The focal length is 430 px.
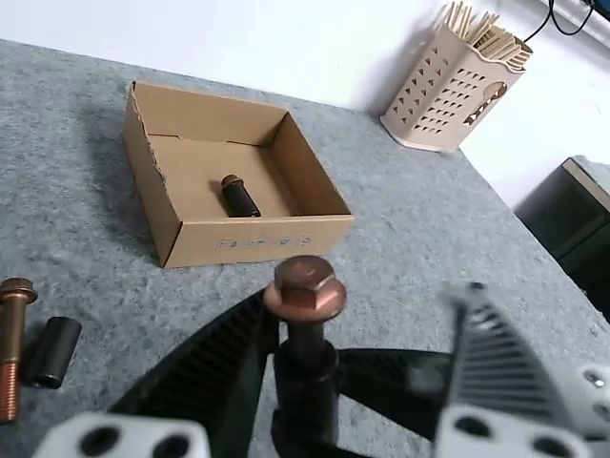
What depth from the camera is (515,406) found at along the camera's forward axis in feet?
0.243

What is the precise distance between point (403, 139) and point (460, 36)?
0.146 metres

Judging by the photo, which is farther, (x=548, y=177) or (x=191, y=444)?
(x=548, y=177)

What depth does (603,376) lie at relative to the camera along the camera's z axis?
115mm

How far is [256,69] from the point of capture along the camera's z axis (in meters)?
0.515

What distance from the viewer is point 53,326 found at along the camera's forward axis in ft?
0.741

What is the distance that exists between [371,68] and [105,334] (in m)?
0.482

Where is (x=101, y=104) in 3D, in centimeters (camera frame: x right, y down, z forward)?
(-18.1, -11.0, 38.5)

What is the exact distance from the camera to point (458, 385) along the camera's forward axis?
0.258 ft

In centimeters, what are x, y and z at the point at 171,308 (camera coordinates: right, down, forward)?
(-8.6, 5.2, 27.9)

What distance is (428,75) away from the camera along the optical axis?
57.7cm

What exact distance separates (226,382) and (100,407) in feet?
0.560

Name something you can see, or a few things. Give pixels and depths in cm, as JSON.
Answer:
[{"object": "black sleeve", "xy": [305, 383], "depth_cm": 11.2}]

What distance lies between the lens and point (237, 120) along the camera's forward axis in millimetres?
410

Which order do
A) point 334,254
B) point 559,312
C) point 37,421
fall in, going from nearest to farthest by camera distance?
point 37,421 < point 334,254 < point 559,312

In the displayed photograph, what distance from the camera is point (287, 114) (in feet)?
1.418

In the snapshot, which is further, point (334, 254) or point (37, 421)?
point (334, 254)

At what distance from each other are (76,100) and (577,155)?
1046 millimetres
